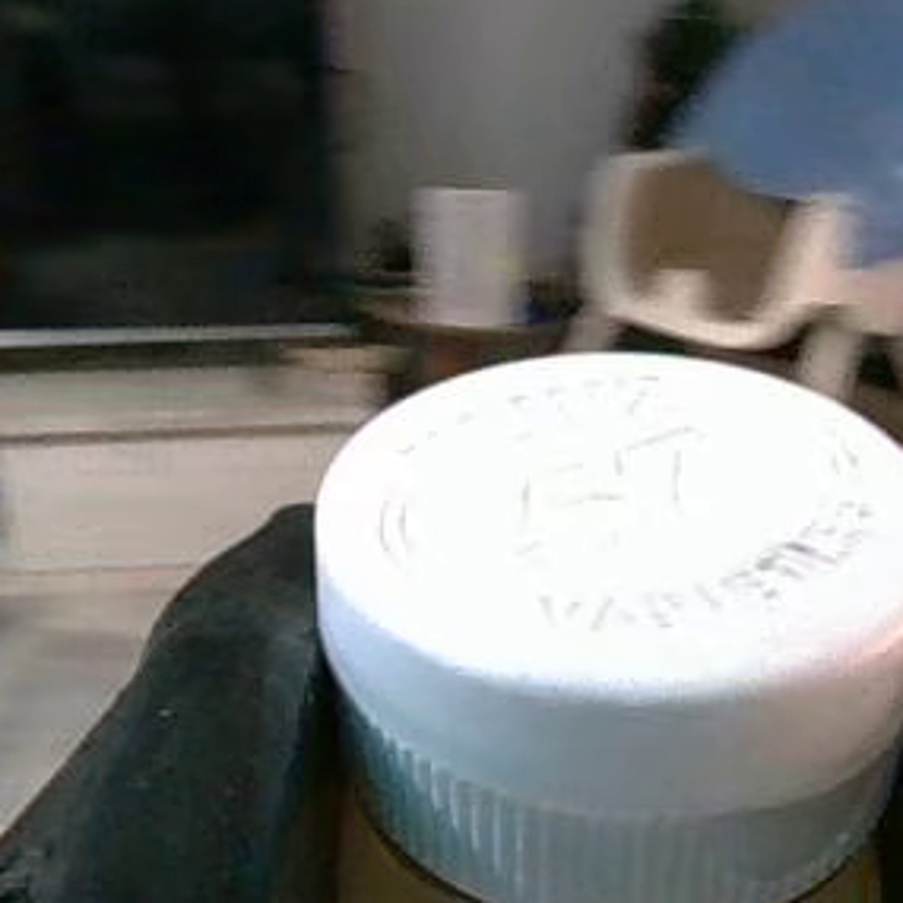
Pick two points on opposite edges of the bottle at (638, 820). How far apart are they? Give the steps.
True span ≈ 3.0 cm
Endpoints: (350, 820), (876, 820)
Span in pixels = 876 - 350 = 526 px
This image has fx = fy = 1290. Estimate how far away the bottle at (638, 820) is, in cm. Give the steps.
Distance from the camera = focal length × true span / span in pixels = 1290 × 3.0 / 526 = 7.4 cm
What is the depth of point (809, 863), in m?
0.07
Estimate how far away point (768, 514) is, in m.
0.07
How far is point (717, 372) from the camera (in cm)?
9.0
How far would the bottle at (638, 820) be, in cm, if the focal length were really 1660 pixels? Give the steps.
Distance from the camera = focal length × true span / span in pixels = 1660 × 3.0 / 526 = 9.5 cm
